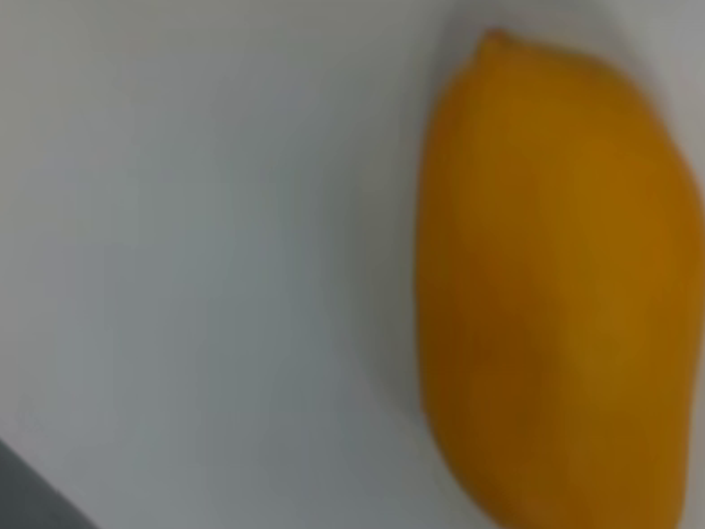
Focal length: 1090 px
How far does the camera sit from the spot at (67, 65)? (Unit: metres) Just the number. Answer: 0.293
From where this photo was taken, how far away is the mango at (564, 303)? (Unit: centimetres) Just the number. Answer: 22.9
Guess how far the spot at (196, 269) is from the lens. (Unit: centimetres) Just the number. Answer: 29.4
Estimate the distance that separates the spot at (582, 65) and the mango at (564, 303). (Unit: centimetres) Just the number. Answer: 5.5
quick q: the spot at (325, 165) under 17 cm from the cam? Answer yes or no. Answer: No
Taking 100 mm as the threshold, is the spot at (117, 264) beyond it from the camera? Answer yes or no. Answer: Yes
